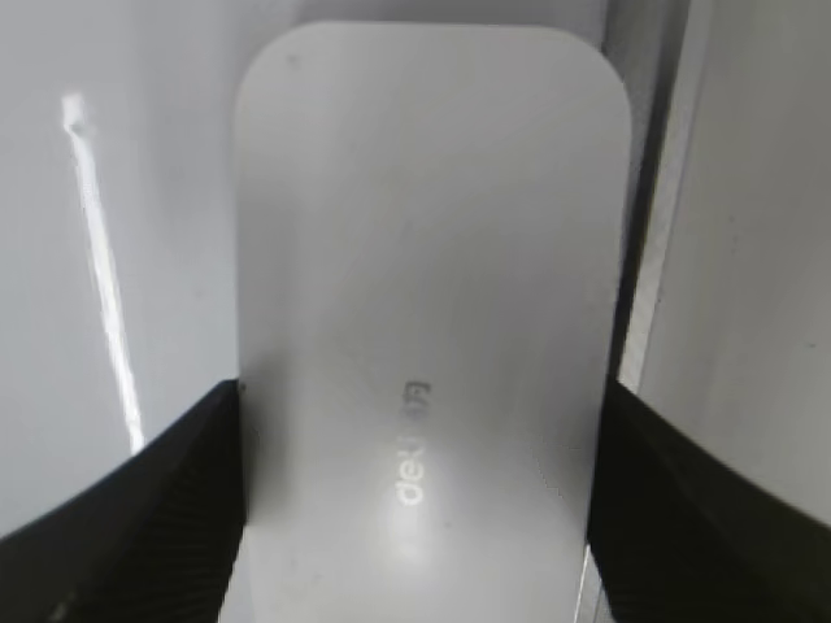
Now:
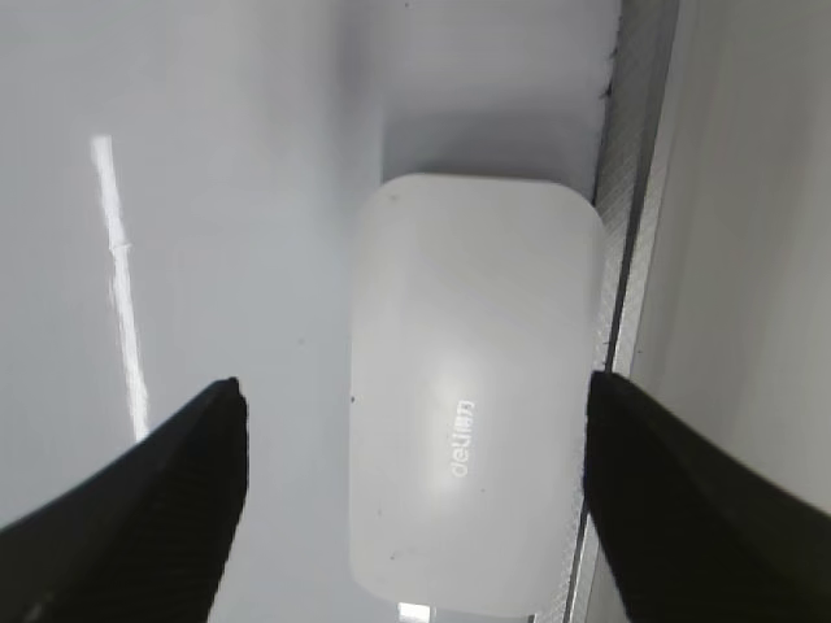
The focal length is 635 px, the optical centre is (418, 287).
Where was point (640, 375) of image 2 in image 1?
[664, 326]
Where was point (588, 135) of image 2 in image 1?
out of view
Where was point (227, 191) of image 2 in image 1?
[76, 78]
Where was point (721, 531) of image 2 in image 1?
on the gripper
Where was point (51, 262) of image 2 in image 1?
out of view
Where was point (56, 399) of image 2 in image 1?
out of view
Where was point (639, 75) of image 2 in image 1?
out of view
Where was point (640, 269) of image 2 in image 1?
[667, 175]
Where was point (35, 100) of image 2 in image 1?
out of view
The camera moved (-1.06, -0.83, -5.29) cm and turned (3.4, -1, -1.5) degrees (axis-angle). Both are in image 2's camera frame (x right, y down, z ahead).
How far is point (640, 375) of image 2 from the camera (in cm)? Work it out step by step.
Same point in image 1: (664, 326)
Lens distortion: small
Corrected for the turn = (664, 326) rotated by (-3.4, 1, 1.5) degrees = (677, 371)
Disparity in x = 677 - 640 = 37 px
Pixels from centre = 677 - 418 = 259 px
Depth = (focal length * move right - pixels from centre * move ahead) / disparity = (635 * (-1.06) - 259 * (-5.29)) / 37 = (-673.1 - (-1370.11)) / 37 = 697.01 / 37 = 18.8 cm
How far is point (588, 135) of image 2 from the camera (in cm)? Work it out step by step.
Same point in image 1: out of view, so can't triangulate
Depth ~ 16.5 cm
